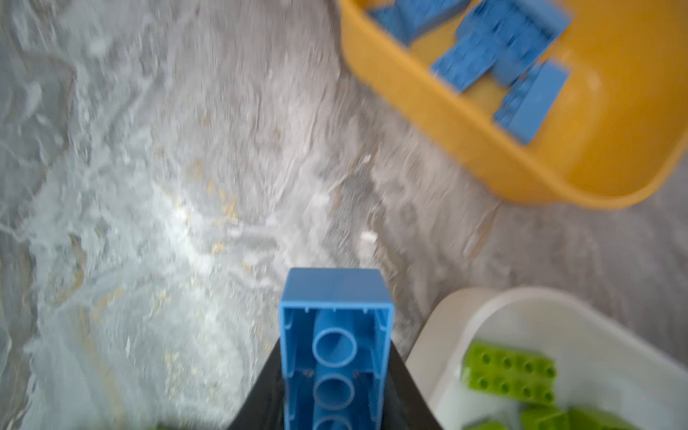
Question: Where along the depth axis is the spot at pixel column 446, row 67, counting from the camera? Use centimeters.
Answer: Approximately 19.2 centimeters.

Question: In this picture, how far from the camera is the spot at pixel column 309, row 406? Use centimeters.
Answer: 8.1 centimeters.

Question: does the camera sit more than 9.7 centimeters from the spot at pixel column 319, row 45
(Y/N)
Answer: Y

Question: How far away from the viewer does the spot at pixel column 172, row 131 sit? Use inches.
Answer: 8.1 inches or so.

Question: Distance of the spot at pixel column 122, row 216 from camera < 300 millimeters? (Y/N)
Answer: Y

